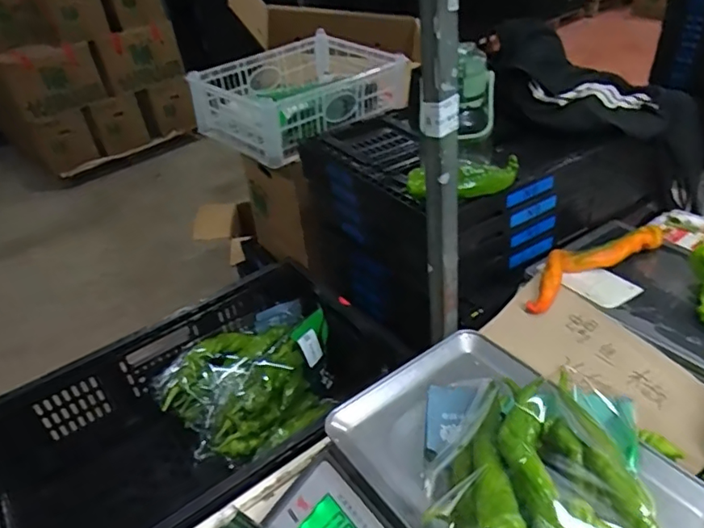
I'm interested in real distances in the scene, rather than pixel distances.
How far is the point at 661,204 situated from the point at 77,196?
252.1 centimetres

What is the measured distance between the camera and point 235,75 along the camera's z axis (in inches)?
47.57

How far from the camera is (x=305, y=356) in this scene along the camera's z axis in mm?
986

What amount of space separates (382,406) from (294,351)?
40.8 cm

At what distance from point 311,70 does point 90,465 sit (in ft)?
3.308

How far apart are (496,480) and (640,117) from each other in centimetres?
75.4

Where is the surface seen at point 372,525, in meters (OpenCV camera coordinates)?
(0.020, 0.259, 0.539)

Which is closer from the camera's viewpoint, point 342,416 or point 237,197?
point 342,416

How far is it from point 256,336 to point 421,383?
501mm

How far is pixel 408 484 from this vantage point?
0.542 metres

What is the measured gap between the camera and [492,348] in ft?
2.211

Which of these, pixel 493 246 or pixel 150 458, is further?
pixel 150 458

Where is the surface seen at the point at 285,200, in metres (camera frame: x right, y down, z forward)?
(-0.148, -0.141, 1.205)

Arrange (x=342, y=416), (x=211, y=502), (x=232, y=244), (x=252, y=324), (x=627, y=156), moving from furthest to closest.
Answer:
(x=232, y=244) > (x=252, y=324) > (x=627, y=156) > (x=211, y=502) > (x=342, y=416)

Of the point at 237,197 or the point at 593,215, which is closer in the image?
the point at 593,215

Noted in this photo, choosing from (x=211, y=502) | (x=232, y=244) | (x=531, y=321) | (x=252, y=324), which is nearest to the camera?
(x=211, y=502)

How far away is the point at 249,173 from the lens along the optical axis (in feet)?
4.175

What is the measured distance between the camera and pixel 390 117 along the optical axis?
1067mm

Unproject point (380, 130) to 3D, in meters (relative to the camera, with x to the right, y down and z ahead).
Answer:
(0.056, -0.260, 1.054)

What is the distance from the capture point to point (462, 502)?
0.439 meters

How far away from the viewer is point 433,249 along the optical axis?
0.740 meters

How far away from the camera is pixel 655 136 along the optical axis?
0.921 meters

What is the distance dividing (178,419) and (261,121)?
0.584 metres
